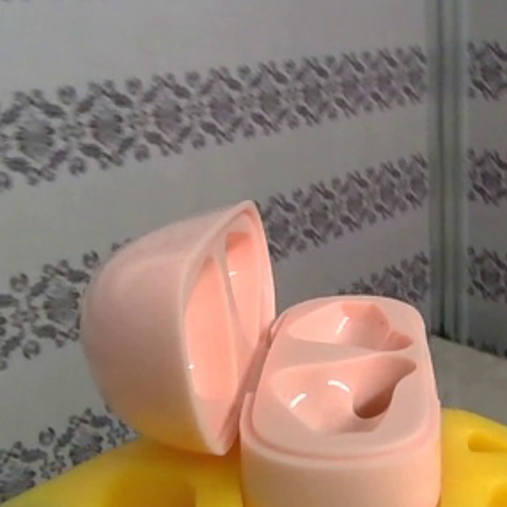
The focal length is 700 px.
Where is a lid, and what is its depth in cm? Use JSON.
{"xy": [178, 311], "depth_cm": 6.3}
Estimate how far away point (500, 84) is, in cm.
84.5
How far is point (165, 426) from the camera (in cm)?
6.7
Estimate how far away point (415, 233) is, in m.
0.904
